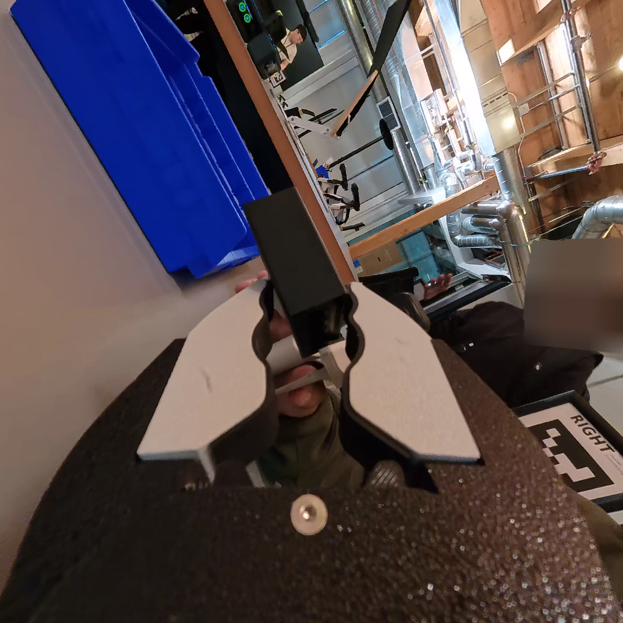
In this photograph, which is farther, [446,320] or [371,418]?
[446,320]

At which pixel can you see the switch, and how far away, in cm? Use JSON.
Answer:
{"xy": [293, 261], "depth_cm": 11.3}

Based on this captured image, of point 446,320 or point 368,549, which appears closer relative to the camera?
point 368,549

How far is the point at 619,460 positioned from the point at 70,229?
0.924 meters

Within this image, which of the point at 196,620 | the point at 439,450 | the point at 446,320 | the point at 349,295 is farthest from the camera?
the point at 446,320

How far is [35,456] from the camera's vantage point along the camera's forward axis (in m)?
0.153

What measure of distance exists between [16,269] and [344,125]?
108.7 centimetres

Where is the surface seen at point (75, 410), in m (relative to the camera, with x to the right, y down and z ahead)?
(-0.141, 0.060, 0.179)

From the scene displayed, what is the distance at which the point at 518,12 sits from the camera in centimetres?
311.1

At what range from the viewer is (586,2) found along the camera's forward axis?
7.582ft

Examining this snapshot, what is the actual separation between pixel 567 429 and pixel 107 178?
93.4 cm

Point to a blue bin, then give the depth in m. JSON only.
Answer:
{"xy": [128, 107], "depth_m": 0.269}

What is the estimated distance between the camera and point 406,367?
83mm

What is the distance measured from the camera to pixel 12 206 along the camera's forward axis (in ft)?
0.644

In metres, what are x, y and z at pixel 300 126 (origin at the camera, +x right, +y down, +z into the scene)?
(-0.042, -0.717, 1.155)

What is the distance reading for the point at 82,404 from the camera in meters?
0.184

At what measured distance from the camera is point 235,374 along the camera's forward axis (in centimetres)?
8.0

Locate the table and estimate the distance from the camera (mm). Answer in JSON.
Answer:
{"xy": [31, 261], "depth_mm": 192}

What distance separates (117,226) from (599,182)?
4417 millimetres

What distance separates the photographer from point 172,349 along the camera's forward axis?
0.290ft
